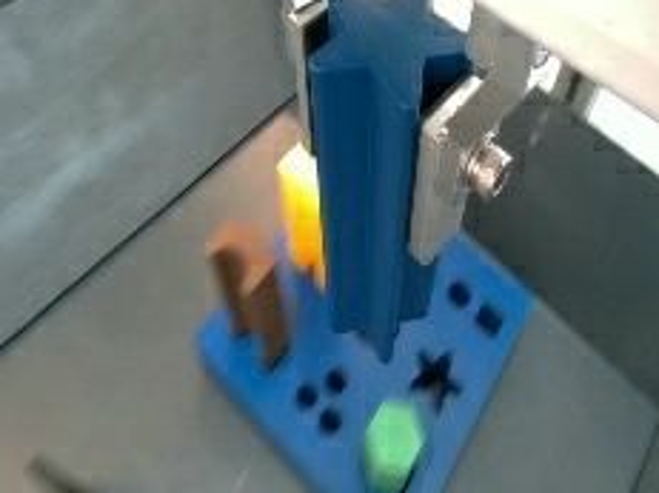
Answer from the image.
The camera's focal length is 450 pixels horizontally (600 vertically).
[request] will need to grip the green hexagonal peg located at (395,437), how wide is it
Give it in centimeters. Round it. Answer in a sentence.
[reply] The width across the green hexagonal peg located at (395,437) works out to 4cm.
[request] distance from the green hexagonal peg located at (395,437) to the tall yellow block located at (298,180) (centimeters)? Round it. Answer in a sentence.
[reply] The Euclidean distance from the green hexagonal peg located at (395,437) to the tall yellow block located at (298,180) measures 16cm.
[request] Can you see whether the green hexagonal peg located at (395,437) or the blue board located at (318,406) is farther from the camera? Answer in a sentence.
[reply] In this photo, of the green hexagonal peg located at (395,437) and the blue board located at (318,406), the more distant one is the blue board.
[request] The tall yellow block located at (298,180) is how far from the camera (centimeters)? Round it. Answer in a sentence.
[reply] In camera coordinates, the tall yellow block located at (298,180) has a depth of 35cm.
